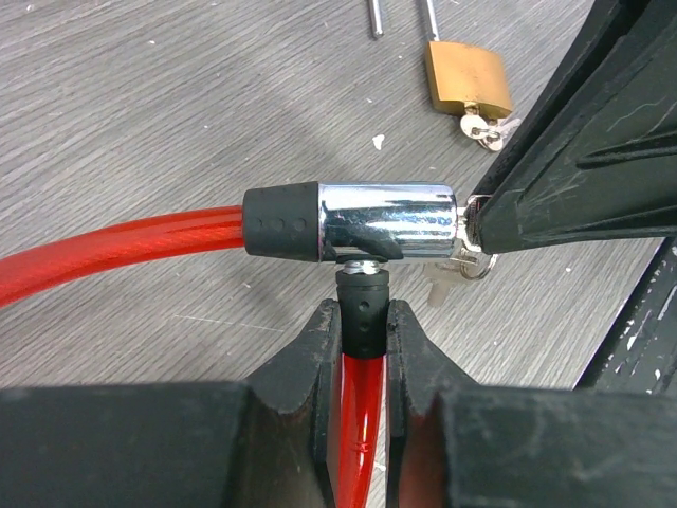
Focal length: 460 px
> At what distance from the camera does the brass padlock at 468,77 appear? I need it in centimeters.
28.8
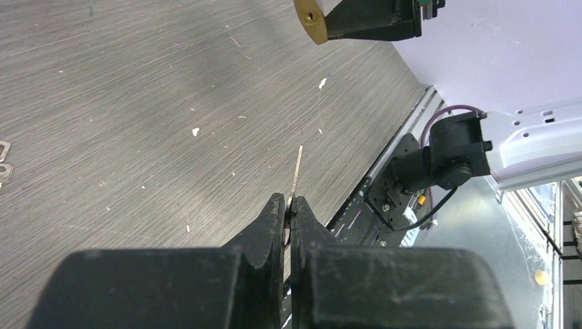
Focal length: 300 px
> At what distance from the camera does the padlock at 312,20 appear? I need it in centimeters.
21.8
